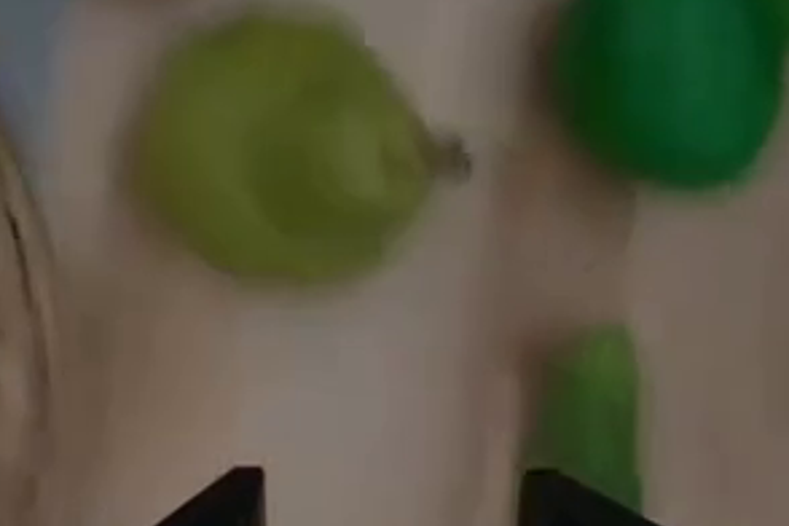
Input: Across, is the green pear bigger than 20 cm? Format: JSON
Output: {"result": false}
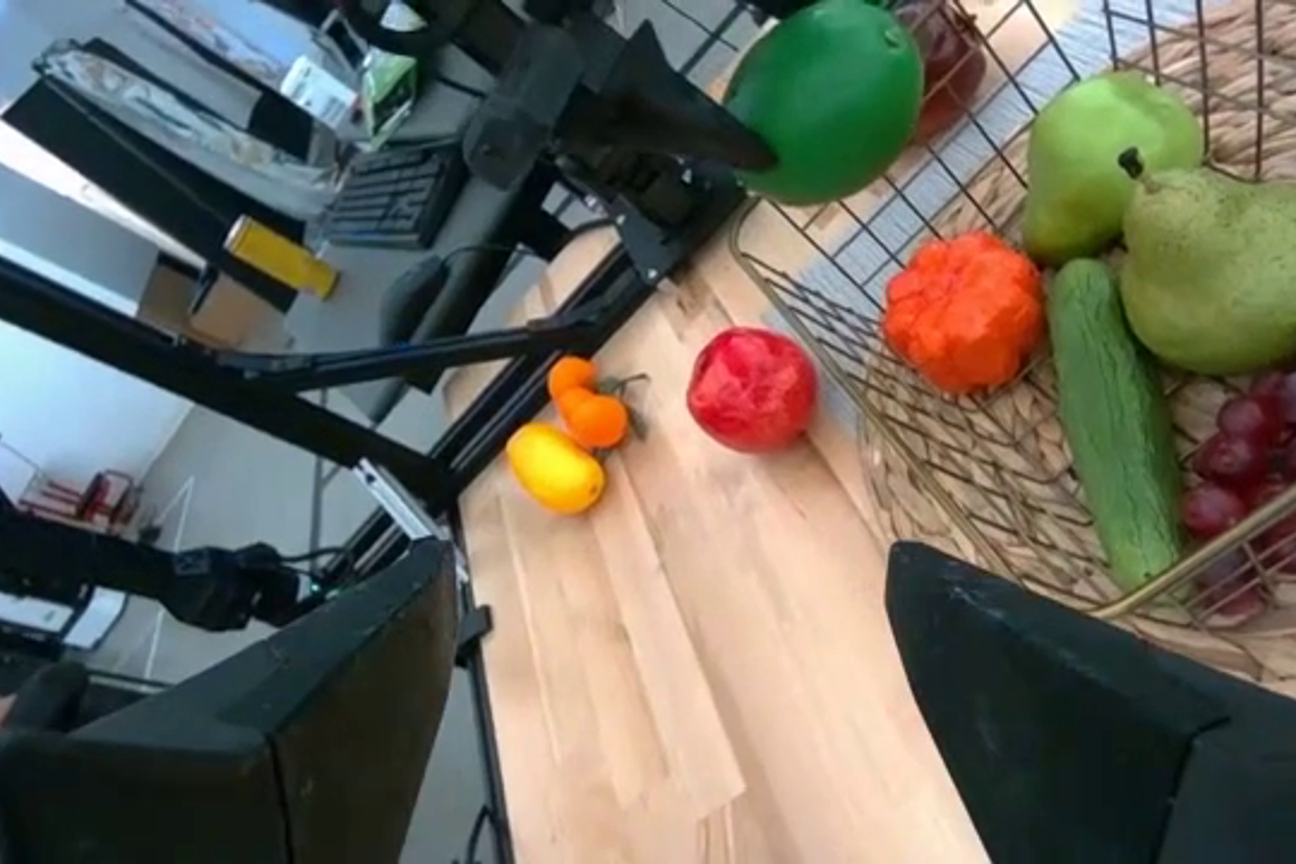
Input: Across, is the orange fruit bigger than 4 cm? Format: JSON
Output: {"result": true}
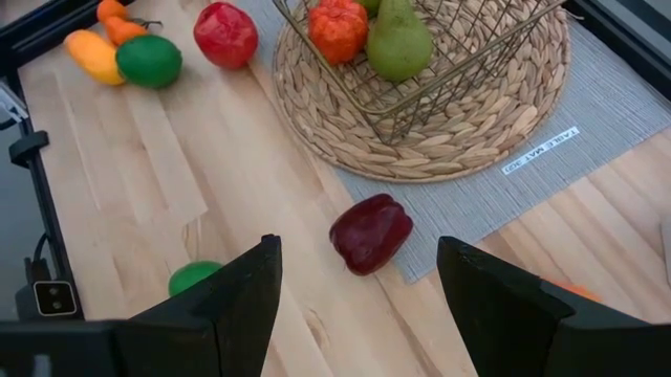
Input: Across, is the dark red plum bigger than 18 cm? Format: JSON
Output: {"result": false}
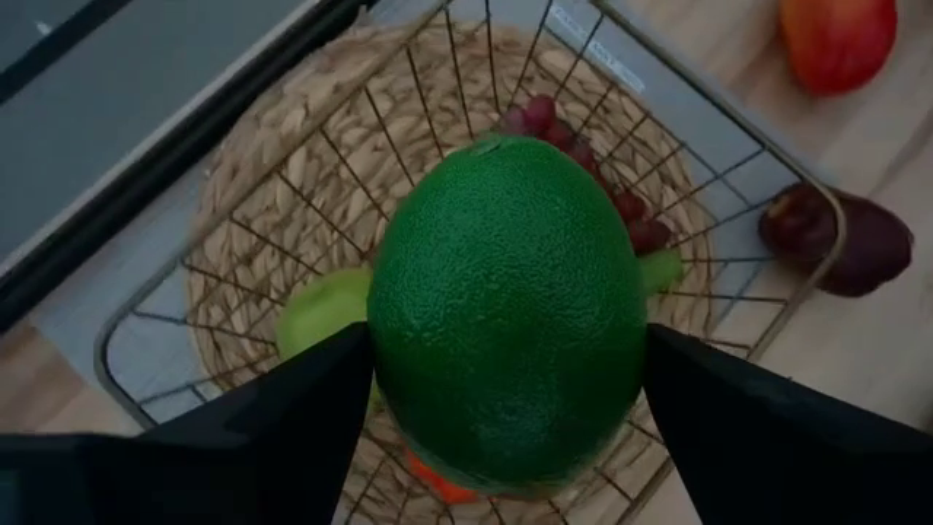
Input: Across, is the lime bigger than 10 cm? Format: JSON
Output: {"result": false}
